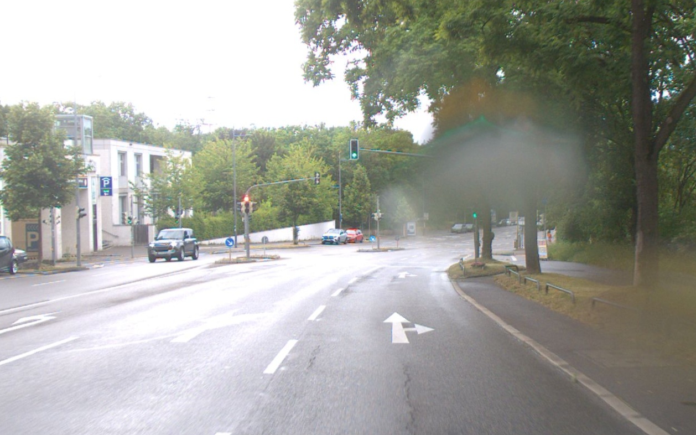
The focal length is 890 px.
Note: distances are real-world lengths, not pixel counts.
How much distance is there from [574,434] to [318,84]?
899 inches

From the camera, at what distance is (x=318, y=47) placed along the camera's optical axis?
94.4 feet

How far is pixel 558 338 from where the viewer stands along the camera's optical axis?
12.8m

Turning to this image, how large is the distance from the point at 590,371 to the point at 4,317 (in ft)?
40.6

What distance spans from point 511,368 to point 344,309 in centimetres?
870

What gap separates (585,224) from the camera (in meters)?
39.0

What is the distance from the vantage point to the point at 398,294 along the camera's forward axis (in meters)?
23.7

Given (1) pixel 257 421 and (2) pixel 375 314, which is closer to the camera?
(1) pixel 257 421

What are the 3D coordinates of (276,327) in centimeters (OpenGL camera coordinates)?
(-120, -175, -1499)

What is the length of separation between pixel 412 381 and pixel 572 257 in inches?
1305

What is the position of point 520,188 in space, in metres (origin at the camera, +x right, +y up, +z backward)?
(5.43, 0.88, -27.78)

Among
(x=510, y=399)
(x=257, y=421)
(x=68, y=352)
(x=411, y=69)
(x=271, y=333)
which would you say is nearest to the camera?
(x=257, y=421)

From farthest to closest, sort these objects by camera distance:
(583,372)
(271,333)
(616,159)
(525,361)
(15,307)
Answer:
(616,159) > (15,307) > (271,333) > (525,361) > (583,372)

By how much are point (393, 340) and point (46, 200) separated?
3084 cm

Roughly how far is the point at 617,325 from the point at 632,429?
23.1 ft

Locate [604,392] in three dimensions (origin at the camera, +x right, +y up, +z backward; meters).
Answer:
(2.46, -1.59, -8.40)

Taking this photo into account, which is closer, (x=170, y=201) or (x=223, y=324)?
(x=223, y=324)

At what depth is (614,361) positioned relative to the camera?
1039 cm

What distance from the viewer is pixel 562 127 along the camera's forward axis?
28.4 metres

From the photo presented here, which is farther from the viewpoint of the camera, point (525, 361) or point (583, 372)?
point (525, 361)

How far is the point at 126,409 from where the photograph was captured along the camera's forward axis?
8.06 meters

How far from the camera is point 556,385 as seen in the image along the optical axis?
9.05 m

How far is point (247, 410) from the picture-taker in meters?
7.92
